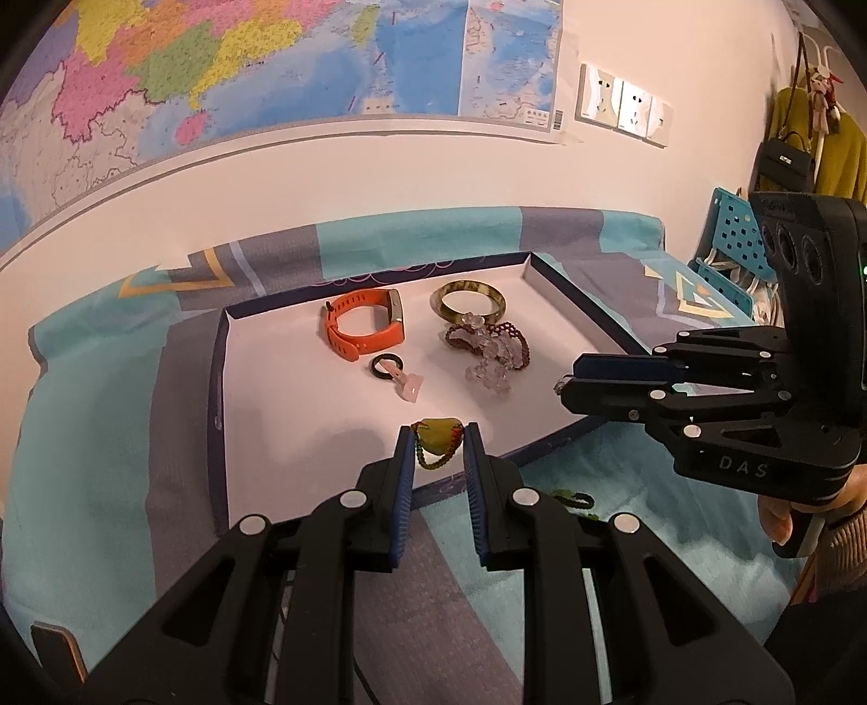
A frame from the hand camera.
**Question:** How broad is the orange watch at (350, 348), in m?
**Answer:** 0.059 metres

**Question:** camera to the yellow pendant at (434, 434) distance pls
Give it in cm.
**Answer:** 12.4 centimetres

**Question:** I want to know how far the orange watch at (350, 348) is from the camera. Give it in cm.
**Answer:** 22.6 centimetres

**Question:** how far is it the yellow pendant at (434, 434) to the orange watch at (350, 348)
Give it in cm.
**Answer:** 12.2 centimetres

